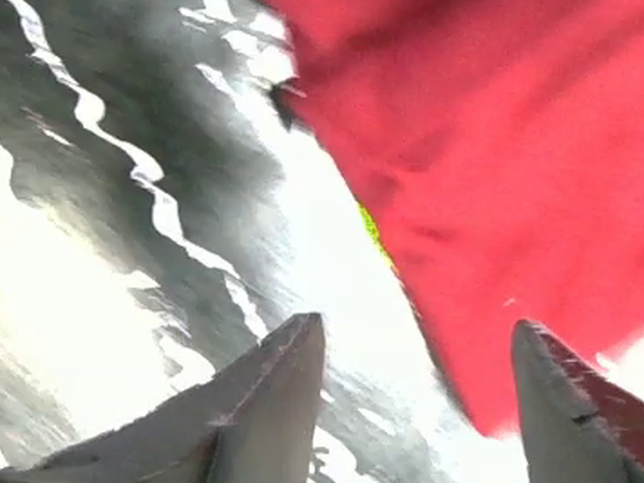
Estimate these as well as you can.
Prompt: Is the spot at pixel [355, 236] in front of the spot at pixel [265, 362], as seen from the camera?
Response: no

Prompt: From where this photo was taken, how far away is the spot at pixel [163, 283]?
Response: 242 millimetres, roughly.

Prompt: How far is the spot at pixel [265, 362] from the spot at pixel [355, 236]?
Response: Roughly 142 millimetres.

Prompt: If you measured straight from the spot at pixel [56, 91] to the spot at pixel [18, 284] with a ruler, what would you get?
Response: About 61 millimetres, straight-line.

